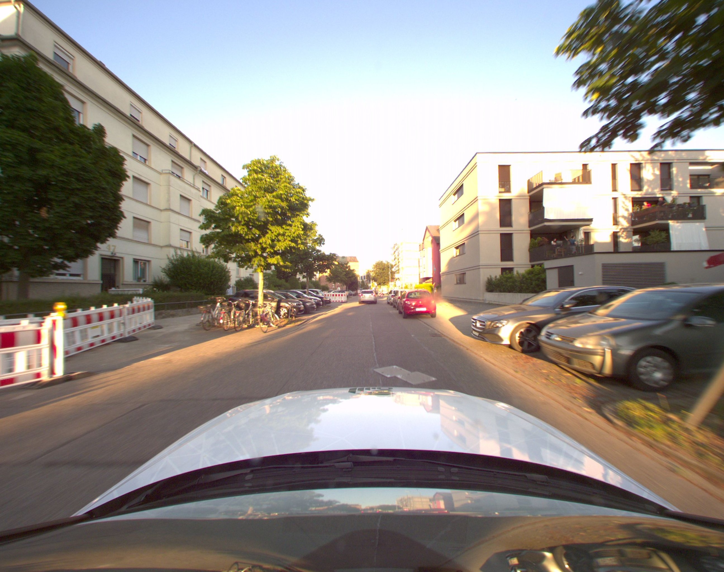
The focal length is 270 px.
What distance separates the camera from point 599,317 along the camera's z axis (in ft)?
15.4

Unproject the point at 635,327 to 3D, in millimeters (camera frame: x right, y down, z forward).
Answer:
(3955, 627, 3989)

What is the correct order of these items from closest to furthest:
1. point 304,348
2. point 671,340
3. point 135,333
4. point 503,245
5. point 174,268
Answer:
1. point 671,340
2. point 304,348
3. point 135,333
4. point 174,268
5. point 503,245

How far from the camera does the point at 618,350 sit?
397 centimetres

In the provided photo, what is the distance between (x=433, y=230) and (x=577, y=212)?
31.8 meters

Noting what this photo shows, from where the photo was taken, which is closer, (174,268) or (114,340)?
(114,340)

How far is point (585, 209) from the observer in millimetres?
20902

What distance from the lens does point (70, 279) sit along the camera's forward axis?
1564 cm

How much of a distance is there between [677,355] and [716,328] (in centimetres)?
70

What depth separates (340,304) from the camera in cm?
2795

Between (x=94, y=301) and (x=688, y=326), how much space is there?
16.0 meters

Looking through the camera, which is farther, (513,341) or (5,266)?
(5,266)

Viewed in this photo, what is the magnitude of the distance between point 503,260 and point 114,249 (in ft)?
95.0

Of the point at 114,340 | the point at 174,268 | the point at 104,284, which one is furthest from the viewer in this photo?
the point at 174,268

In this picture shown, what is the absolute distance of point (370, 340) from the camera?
809 cm

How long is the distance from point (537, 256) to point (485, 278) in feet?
14.2

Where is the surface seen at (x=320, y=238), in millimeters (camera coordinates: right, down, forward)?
(-3963, -3822, 22889)

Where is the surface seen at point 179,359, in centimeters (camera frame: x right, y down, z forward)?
(-456, 181, 659)

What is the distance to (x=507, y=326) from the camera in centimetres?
629

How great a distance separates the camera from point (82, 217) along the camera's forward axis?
10.1 meters

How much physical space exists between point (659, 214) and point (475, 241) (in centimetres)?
1361

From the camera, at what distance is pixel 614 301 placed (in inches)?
206

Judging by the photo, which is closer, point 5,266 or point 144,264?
point 5,266
